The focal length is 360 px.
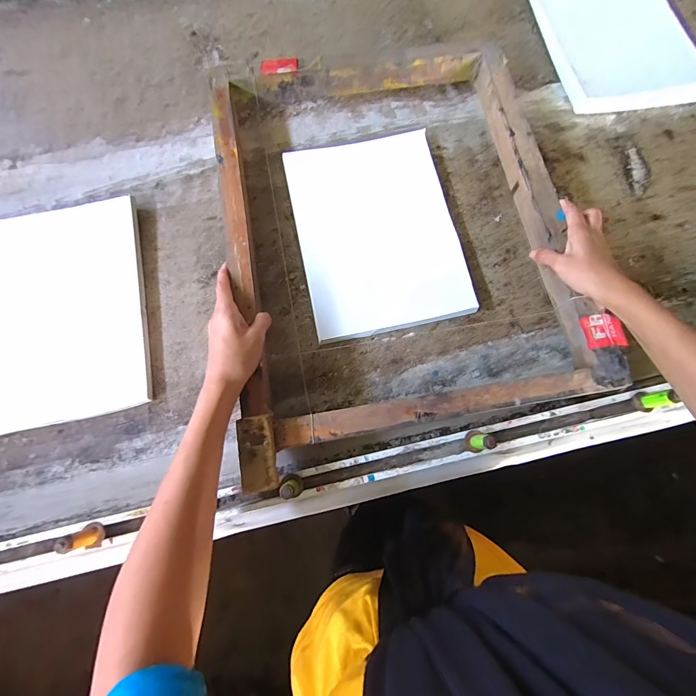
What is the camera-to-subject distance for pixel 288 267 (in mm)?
459

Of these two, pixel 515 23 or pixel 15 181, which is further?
pixel 515 23

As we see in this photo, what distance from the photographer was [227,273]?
0.40 metres

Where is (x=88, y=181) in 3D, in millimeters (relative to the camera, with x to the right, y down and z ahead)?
(-349, -224, 488)

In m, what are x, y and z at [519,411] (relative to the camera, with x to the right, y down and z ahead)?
(0.197, 0.074, 0.418)

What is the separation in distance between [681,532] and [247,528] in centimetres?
140.6

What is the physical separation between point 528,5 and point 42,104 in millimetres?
763

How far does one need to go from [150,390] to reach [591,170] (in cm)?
64.0

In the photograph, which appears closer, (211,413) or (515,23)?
(211,413)

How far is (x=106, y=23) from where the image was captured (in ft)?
1.85

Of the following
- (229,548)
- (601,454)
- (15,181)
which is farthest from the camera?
(601,454)

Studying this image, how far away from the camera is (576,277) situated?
0.38 m

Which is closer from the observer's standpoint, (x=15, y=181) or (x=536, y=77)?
(x=15, y=181)

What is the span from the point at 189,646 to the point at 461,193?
54.9 cm

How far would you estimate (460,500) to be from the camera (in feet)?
4.63

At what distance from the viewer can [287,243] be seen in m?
0.47

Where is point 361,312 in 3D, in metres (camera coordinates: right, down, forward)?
(0.017, -0.043, 0.442)

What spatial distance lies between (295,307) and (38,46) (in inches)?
23.31

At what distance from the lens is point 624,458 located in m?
1.22

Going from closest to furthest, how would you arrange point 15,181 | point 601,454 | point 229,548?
point 15,181 → point 229,548 → point 601,454

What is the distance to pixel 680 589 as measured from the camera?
1.11 m

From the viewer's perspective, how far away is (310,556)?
1168 millimetres

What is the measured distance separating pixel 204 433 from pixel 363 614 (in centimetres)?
25.6
